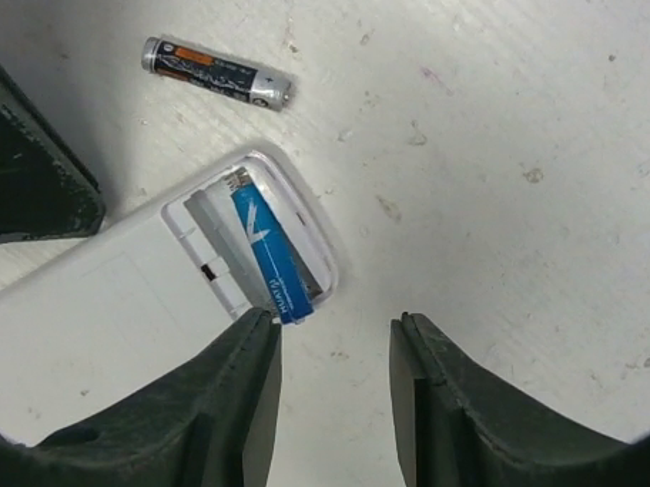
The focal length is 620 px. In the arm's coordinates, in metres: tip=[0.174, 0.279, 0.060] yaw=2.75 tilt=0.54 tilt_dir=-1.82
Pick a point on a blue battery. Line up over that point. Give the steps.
Blue battery: pixel (264, 231)
Spot straight below the gripper: (349, 247)
Gap right in the picture ≈ -0.025 m
Gap up in the picture ≈ 0.008 m
Picture right, in the arm's axes = (cos(yaw), sin(yaw)) = (cos(2.75), sin(2.75)) = (-0.924, 0.382)
Picture up, in the arm's axes = (-sin(yaw), cos(yaw)) = (-0.382, -0.924)
Move = gap right × picture right + gap up × picture up = -0.025 × (-0.924, 0.382) + 0.008 × (-0.382, -0.924) = (0.020, -0.017) m
New position = tip + move = (0.174, 0.279) + (0.020, -0.017) = (0.194, 0.262) m
Length of the move = √(0.020² + (-0.017)²) = 0.026 m
Lined up to begin with (within 0.02 m)? 0.026 ≥ 0.02, so no
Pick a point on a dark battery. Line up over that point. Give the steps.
Dark battery: pixel (247, 81)
Spot straight below the gripper: (349, 247)
Gap right in the picture ≈ -0.028 m
Gap up in the picture ≈ 0.052 m
Picture right, in the arm's axes = (cos(yaw), sin(yaw)) = (cos(2.75), sin(2.75)) = (-0.924, 0.382)
Picture up, in the arm's axes = (-sin(yaw), cos(yaw)) = (-0.382, -0.924)
Move = gap right × picture right + gap up × picture up = -0.028 × (-0.924, 0.382) + 0.052 × (-0.382, -0.924) = (0.006, -0.059) m
New position = tip + move = (0.174, 0.279) + (0.006, -0.059) = (0.180, 0.220) m
Length of the move = √(0.006² + (-0.059)²) = 0.059 m
Lined up to begin with (within 0.02 m)? 0.059 ≥ 0.02, so no
